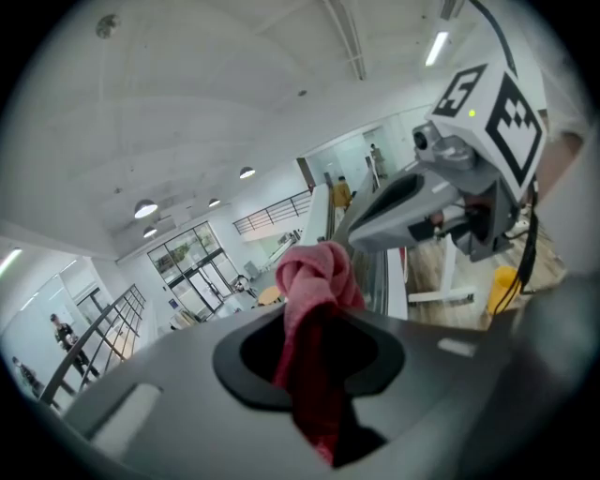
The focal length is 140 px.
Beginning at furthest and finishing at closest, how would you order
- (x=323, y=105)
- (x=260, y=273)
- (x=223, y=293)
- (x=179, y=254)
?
(x=260, y=273)
(x=223, y=293)
(x=179, y=254)
(x=323, y=105)

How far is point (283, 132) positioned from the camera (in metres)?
4.08

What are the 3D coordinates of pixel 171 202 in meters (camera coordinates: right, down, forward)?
(-5.376, -1.214, 4.539)

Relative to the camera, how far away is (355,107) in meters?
3.06

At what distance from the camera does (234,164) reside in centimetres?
516.4

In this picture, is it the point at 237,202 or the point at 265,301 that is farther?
the point at 237,202

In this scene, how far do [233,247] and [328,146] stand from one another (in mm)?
7209

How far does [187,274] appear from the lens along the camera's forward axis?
5.55 meters

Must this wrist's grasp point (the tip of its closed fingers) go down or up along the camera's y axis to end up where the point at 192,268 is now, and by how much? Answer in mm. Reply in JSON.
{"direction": "down", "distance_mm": 1742}

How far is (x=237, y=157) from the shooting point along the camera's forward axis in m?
4.83

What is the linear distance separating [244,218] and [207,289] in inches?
166.20

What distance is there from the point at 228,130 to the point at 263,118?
110.6 centimetres

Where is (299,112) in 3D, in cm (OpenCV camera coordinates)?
(-5.6, -369.1, 354.8)

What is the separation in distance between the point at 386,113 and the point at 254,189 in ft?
19.13

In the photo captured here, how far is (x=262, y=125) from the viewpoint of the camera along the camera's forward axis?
12.329ft

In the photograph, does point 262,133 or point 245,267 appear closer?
point 262,133

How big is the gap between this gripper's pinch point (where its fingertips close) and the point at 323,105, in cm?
496.2

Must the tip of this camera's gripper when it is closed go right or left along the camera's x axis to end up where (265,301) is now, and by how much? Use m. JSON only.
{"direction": "left", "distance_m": 1.332}

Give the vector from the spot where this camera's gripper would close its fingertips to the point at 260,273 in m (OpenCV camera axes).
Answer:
(-2.682, 2.609, 8.646)

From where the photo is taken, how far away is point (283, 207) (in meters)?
5.84

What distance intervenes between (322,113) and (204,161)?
4.07 m

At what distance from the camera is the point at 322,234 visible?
3.29 metres

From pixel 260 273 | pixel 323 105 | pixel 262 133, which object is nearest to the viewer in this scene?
pixel 323 105

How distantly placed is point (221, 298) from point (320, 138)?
868.0 cm

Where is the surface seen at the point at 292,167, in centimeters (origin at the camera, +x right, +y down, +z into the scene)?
(-35.3, -247.2, 506.7)

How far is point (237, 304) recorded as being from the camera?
20.667ft

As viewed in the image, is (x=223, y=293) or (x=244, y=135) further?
(x=223, y=293)
